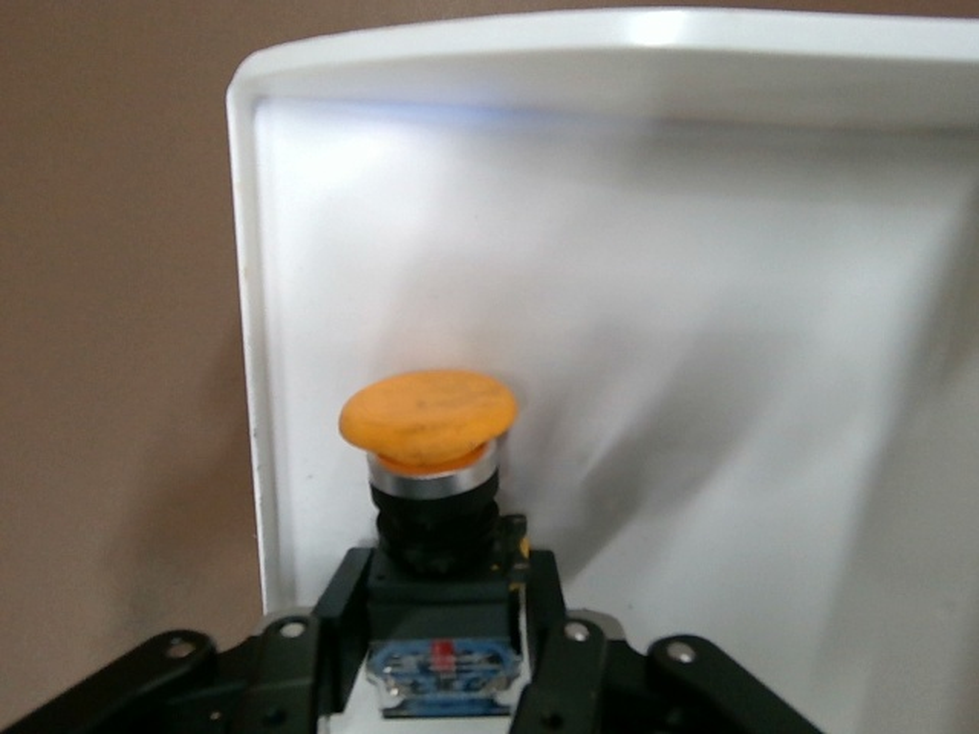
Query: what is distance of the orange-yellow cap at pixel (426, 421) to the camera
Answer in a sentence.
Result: From where the picture was taken, the orange-yellow cap at pixel (426, 421) is about 128 millimeters away.
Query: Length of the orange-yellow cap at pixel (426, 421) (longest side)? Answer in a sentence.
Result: The longest visible dimension of the orange-yellow cap at pixel (426, 421) is 40 millimeters.
